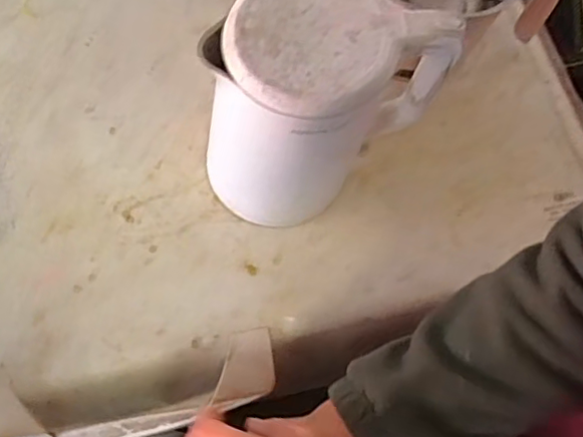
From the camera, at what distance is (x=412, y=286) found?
663 millimetres

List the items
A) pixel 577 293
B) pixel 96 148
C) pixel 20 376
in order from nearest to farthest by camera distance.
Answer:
pixel 577 293
pixel 20 376
pixel 96 148

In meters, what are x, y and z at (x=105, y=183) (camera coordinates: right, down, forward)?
(-0.207, -0.039, 0.649)

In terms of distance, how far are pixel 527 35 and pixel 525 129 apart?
114 mm

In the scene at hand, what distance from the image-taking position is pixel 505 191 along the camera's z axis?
727 millimetres

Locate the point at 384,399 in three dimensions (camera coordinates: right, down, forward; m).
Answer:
(0.064, 0.133, 0.453)

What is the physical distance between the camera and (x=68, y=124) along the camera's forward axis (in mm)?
662

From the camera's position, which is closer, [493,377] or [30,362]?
[493,377]

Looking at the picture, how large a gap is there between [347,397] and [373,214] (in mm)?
254

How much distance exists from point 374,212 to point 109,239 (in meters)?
0.29

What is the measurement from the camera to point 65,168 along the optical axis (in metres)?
0.65

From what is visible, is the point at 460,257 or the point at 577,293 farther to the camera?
the point at 460,257

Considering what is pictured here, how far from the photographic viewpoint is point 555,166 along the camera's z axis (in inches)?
29.18

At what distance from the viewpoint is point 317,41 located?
48.3 centimetres

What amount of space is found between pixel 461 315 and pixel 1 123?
518mm

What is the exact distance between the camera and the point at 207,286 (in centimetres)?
62.4

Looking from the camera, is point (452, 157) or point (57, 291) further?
point (452, 157)

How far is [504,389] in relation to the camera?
451mm

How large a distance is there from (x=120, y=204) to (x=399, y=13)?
0.33m

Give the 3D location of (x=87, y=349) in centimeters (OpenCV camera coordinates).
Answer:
(-20.8, 13.4, 58.1)

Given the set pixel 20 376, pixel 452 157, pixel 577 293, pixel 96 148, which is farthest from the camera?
pixel 452 157

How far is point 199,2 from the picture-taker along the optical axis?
29.39 inches

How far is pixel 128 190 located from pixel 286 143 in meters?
0.23
